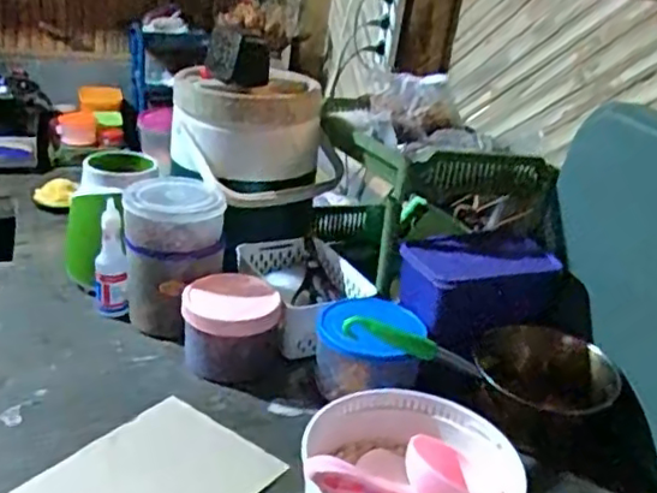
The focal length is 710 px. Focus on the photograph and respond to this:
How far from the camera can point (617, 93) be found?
3.376 feet

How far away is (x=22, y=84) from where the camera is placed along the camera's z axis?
8.019 feet

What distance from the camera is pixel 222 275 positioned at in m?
0.970

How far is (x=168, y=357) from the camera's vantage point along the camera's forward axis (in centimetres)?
95.9

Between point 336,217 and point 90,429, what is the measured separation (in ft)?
2.088

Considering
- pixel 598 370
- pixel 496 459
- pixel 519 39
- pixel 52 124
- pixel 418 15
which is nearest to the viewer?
pixel 496 459

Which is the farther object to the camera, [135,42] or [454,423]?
[135,42]

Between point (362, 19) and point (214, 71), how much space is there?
0.531m

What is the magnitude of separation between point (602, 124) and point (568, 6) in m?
0.306

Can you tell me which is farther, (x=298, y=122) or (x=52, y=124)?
(x=52, y=124)

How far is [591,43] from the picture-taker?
3.596ft

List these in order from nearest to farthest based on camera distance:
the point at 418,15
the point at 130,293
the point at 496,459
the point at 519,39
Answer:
the point at 496,459 < the point at 130,293 < the point at 519,39 < the point at 418,15

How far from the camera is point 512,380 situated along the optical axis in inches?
37.10

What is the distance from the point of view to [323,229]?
1320 mm

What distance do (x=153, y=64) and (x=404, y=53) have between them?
119.7 centimetres

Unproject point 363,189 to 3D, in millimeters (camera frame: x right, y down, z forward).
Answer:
(78, -129, 1600)

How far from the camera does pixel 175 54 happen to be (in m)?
2.431

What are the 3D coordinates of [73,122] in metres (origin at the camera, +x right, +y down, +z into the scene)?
(-0.834, -0.407, 2.301)

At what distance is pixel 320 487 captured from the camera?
607 millimetres

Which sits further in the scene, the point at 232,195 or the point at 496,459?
the point at 232,195

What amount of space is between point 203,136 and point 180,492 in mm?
534

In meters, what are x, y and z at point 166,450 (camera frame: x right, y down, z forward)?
(-0.183, 0.229, 0.793)

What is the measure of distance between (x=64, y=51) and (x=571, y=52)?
6.115ft
